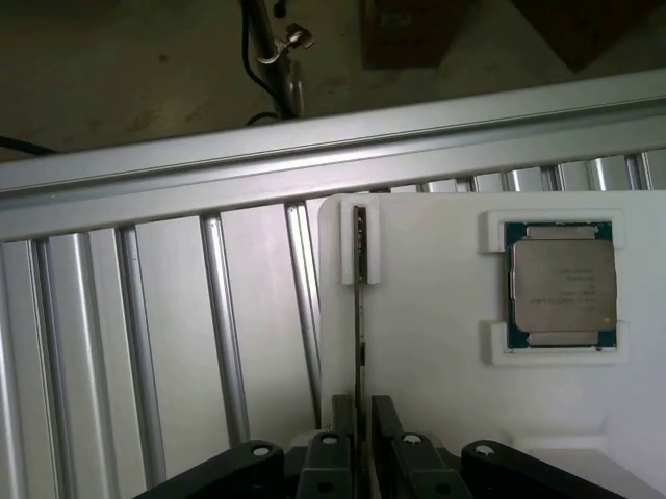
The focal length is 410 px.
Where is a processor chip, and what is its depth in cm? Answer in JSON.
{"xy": [563, 283], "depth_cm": 16.7}
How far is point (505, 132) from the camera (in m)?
0.19
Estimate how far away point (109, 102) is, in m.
1.06
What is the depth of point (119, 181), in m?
0.19
